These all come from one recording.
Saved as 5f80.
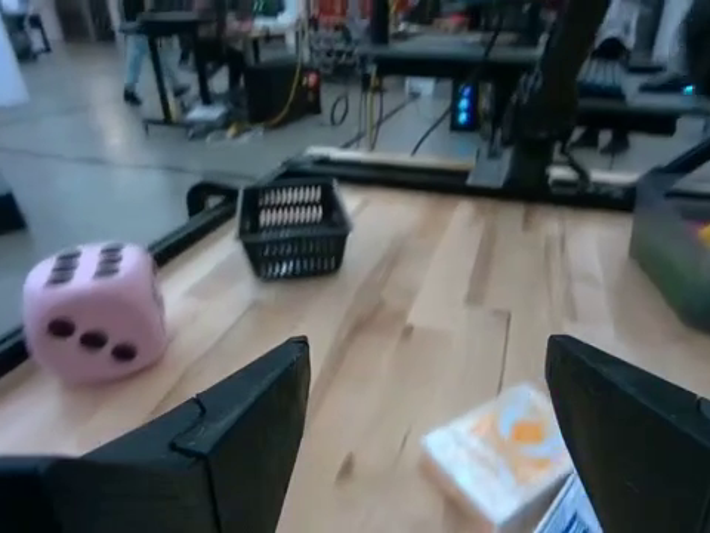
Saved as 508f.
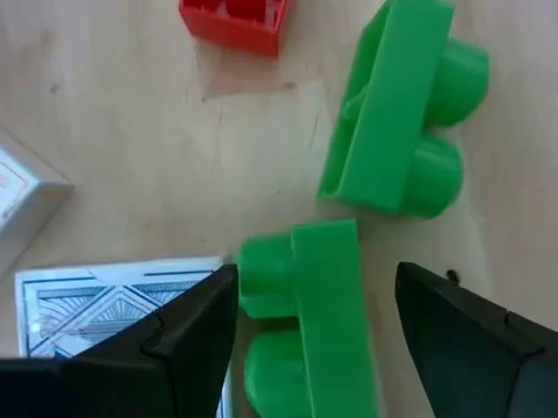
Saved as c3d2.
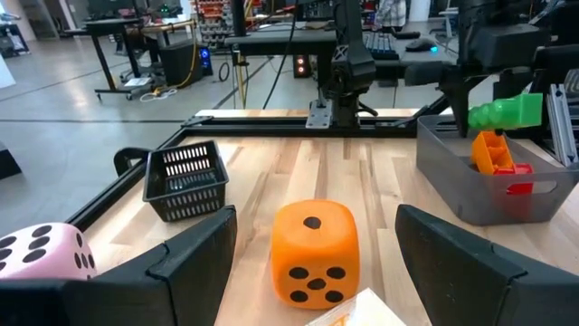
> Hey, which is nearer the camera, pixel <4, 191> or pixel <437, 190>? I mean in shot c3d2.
pixel <437, 190>
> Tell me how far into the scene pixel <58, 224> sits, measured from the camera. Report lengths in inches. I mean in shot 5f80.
110.8 in
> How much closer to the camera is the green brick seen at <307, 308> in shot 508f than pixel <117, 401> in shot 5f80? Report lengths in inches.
9.7 in
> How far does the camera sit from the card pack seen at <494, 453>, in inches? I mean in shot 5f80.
10.6 in
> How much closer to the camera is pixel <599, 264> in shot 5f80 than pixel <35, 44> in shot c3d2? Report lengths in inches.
214.5 in
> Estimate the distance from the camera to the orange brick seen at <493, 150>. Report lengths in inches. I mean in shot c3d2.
17.2 in
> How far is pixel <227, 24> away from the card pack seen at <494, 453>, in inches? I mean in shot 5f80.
197.6 in
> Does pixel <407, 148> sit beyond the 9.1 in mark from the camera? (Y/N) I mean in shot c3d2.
Y
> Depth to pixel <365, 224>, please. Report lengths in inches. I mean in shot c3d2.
15.4 in
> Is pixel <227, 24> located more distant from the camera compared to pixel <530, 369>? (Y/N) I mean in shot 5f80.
Y
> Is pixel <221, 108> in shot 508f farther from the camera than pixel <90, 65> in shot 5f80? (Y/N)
N
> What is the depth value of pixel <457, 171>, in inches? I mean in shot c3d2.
14.9 in
